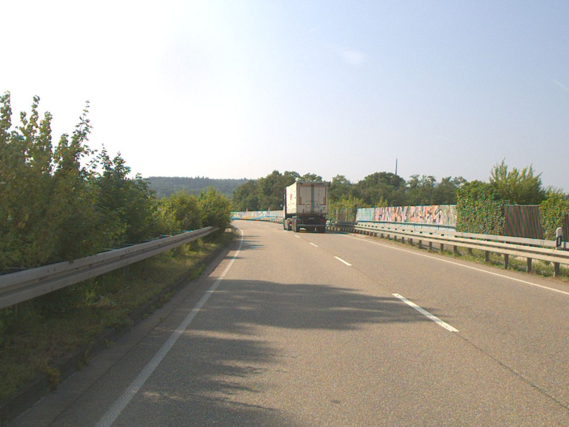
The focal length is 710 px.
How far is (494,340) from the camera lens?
887 cm

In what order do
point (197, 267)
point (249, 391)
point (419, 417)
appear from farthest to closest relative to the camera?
point (197, 267), point (249, 391), point (419, 417)

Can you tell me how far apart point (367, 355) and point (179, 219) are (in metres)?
17.6

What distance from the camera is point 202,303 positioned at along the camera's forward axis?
1232 cm

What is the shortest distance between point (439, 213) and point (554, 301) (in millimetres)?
28802

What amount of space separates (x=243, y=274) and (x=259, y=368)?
35.9ft

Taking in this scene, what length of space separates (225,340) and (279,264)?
1308 centimetres

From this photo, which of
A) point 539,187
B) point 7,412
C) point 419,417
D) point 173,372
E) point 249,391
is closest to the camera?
point 7,412

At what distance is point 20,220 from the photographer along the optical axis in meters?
7.63

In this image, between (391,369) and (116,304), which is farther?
(116,304)

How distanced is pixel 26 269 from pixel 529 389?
195 inches

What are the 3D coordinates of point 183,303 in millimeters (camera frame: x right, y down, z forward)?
(-1762, 1487, 12399)

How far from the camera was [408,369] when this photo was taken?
7.18 metres

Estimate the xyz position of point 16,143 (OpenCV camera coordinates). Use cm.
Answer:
(-247, -62, 659)

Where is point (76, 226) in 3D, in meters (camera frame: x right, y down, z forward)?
(-2.46, 0.14, 8.41)

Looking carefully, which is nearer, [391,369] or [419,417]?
[419,417]

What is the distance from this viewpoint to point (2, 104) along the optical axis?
26.5 ft

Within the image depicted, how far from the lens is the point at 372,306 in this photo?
39.3ft

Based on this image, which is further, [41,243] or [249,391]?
[41,243]

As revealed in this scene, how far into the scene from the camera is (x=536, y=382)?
6559mm

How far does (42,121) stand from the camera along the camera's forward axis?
8.48m

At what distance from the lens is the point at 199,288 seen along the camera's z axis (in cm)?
1467

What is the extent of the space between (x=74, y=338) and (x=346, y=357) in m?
2.95
